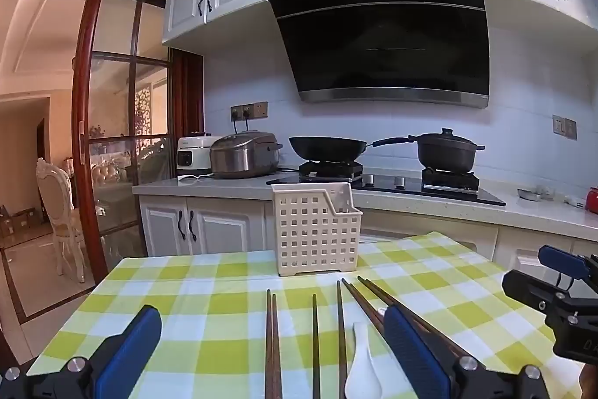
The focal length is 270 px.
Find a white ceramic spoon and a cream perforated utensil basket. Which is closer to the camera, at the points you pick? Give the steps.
White ceramic spoon: at (364, 388), depth ~ 20.4 cm
Cream perforated utensil basket: at (318, 221), depth ~ 43.1 cm
Comparison: 20.4 < 43.1
Closer to the camera: white ceramic spoon
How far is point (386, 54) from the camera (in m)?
0.864
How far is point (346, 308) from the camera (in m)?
0.353
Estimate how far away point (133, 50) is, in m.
1.178
